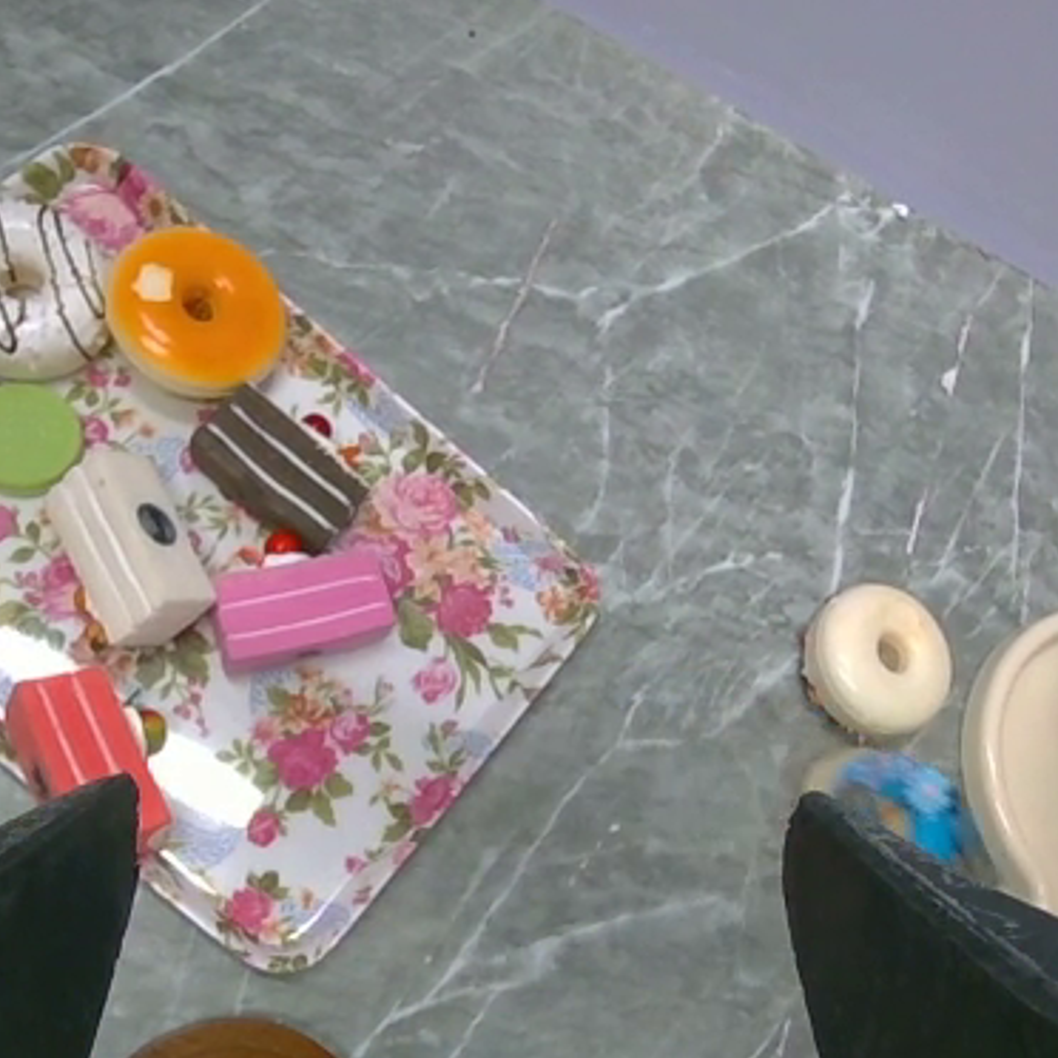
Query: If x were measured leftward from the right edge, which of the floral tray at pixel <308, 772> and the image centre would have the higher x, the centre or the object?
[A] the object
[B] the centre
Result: [A]
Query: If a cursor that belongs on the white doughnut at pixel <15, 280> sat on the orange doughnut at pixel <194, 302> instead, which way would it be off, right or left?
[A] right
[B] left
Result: [A]
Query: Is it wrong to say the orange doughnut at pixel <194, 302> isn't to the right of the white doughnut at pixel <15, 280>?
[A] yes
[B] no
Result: [A]
